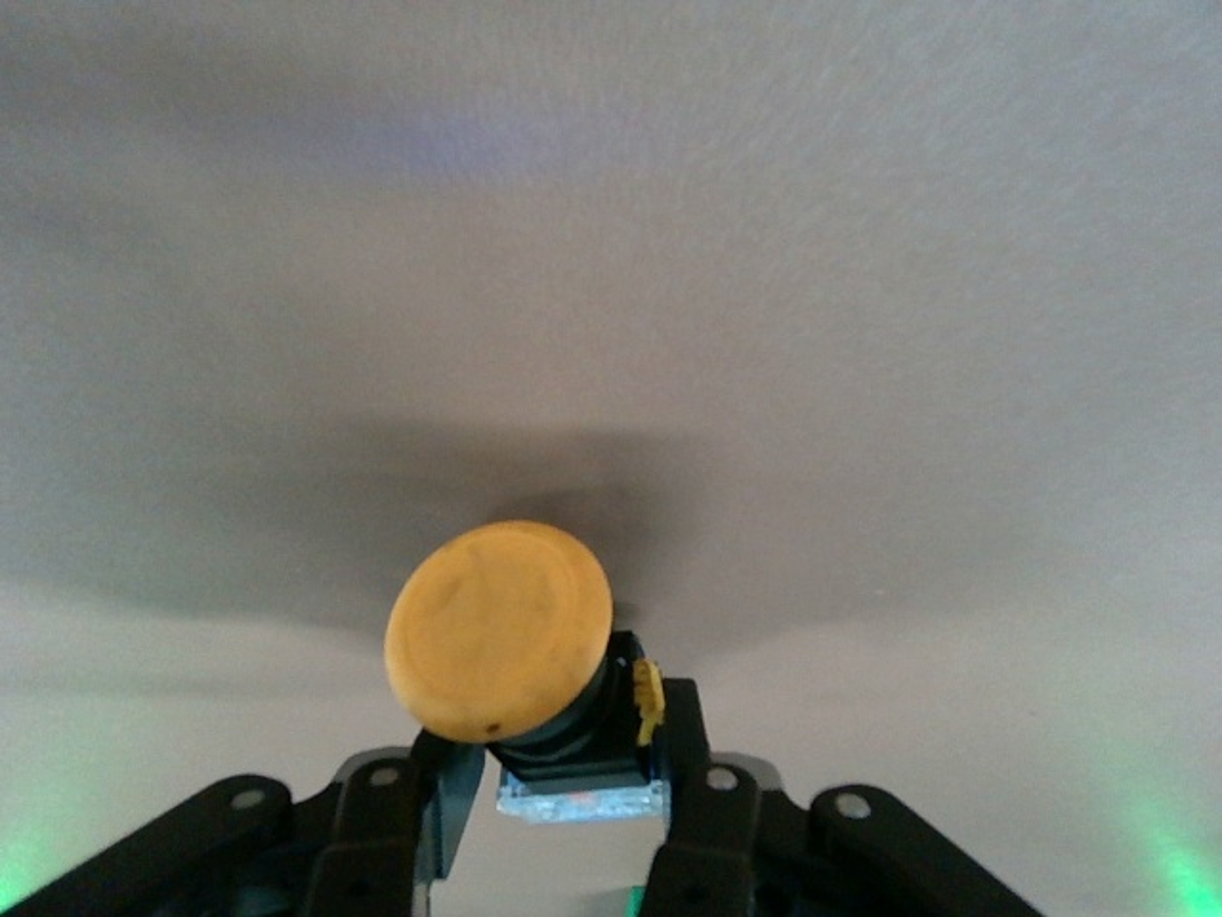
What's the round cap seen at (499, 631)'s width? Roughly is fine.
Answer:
The width across the round cap seen at (499, 631) works out to 4 centimetres.
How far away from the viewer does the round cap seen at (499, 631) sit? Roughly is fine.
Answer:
The depth of the round cap seen at (499, 631) is 11 centimetres.
